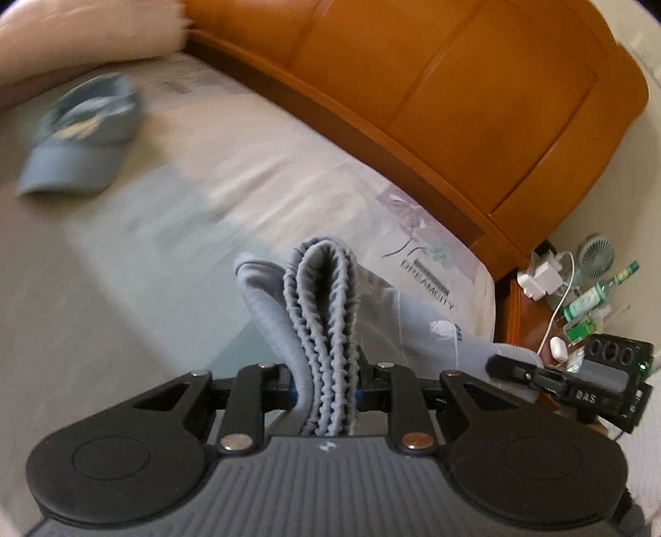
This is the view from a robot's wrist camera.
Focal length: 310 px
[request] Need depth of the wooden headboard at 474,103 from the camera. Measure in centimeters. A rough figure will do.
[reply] 42 centimeters.
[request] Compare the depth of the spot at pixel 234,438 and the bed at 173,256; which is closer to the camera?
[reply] The spot at pixel 234,438.
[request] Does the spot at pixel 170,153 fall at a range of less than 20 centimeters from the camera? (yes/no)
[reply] No.
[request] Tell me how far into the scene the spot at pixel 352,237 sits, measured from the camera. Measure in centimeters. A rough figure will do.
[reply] 43 centimeters.
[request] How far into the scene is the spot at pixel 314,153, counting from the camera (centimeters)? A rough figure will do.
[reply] 52 centimeters.
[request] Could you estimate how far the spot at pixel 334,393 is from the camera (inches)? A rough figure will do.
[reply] 4 inches.
